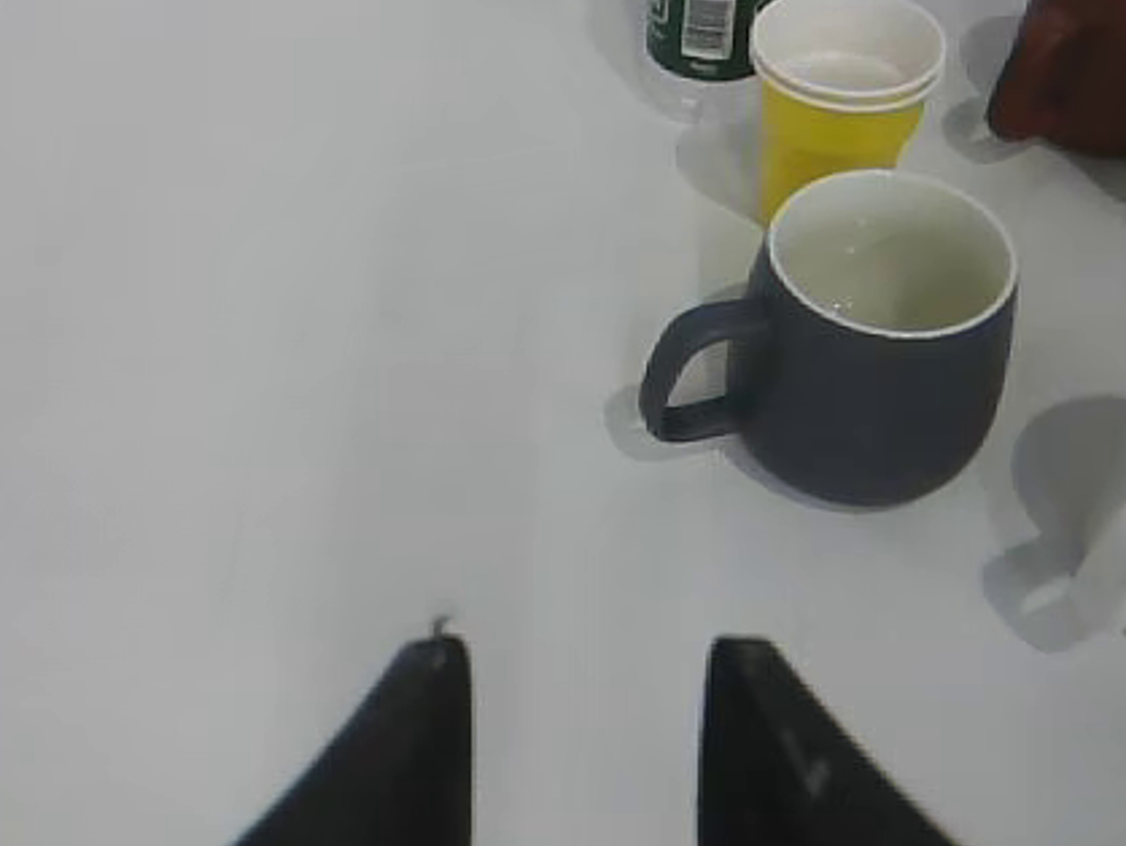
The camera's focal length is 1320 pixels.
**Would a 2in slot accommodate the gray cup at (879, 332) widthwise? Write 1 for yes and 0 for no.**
0

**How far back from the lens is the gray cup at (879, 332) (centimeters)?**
The distance from the camera to the gray cup at (879, 332) is 38.4cm.

